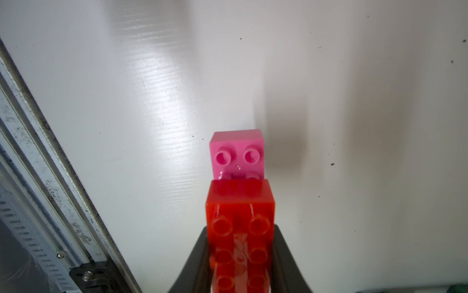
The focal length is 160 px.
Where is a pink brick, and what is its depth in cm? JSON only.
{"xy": [236, 148], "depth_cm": 8.5}
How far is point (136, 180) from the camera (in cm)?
21.2
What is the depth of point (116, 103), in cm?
17.7
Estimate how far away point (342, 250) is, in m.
0.266
